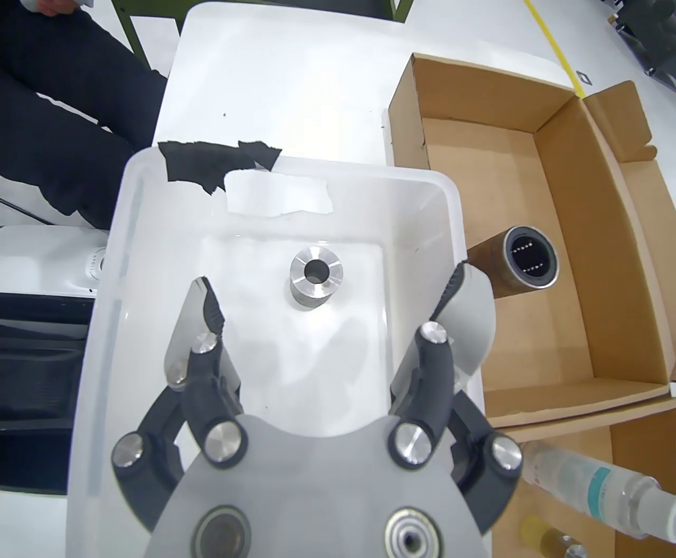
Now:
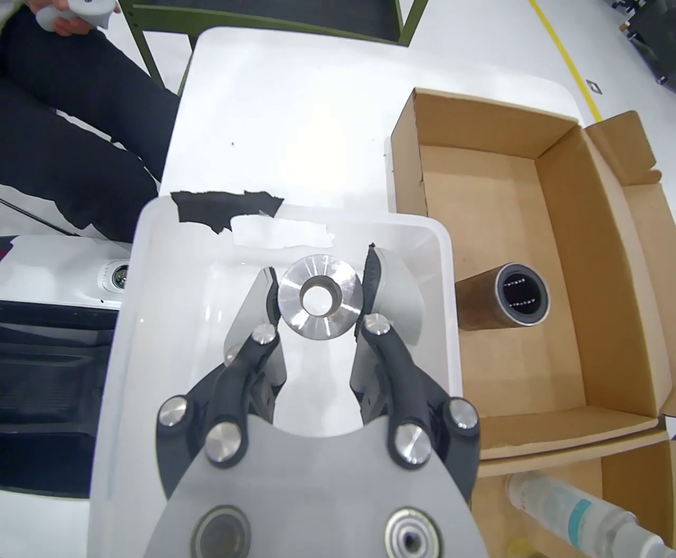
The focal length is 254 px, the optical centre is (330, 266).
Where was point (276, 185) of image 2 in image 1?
hidden
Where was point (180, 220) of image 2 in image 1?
[169, 178]
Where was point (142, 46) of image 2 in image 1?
[128, 29]
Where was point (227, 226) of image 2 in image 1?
[220, 185]
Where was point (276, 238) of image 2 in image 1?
[273, 200]
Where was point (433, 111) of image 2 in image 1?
[432, 77]
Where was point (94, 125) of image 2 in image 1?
[81, 109]
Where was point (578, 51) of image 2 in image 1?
[568, 42]
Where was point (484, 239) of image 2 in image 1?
[485, 211]
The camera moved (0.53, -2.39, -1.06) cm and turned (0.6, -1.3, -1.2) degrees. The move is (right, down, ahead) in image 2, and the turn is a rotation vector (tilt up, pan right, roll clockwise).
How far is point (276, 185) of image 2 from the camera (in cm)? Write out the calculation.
Match in image 1: hidden, so can't triangulate
Depth ≈ 27.4 cm
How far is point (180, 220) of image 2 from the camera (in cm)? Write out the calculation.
Match in image 1: (169, 178)
Lens distortion: small
Without the rotation = (169, 178) rotated by (-0.6, 1.3, 1.2) degrees = (179, 179)
Parallax in y = 179 − 220 = -41 px
Pixels from centre = 179 − 266 = -87 px
Depth = (focal length × move down − pixels from centre × move ahead) ÷ parallax = (254 × (-2.39) − (-87) × (-1.06)) ÷ (-41) = (-607.06 − 92.22) ÷ (-41) = -699.28 ÷ (-41) = 17.1 cm
